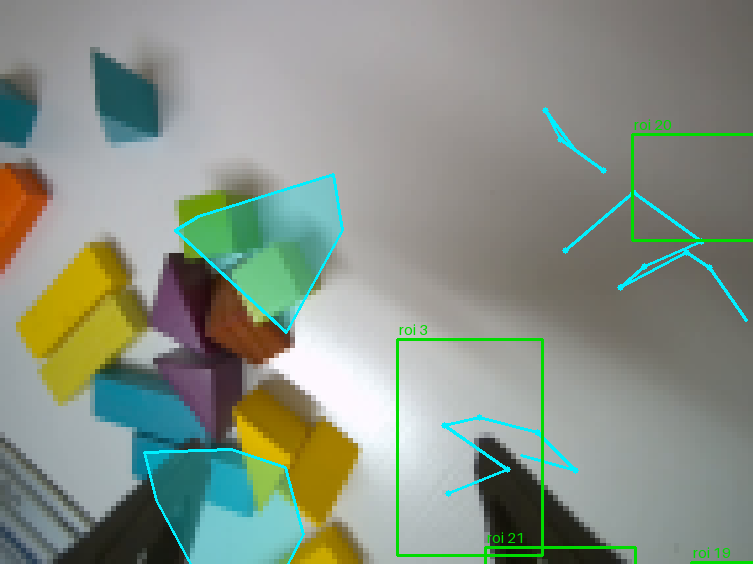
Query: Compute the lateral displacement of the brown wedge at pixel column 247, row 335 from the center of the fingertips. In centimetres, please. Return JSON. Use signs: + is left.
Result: {"left_cm": 4.7}
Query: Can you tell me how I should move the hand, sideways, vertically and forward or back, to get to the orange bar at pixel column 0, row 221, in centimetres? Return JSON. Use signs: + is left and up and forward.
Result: {"left_cm": 22.9, "up_cm": 2.3, "forward_cm": 14.6}
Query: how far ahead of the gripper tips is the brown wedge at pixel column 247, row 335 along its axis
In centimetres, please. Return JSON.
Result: {"value_cm": 8.0}
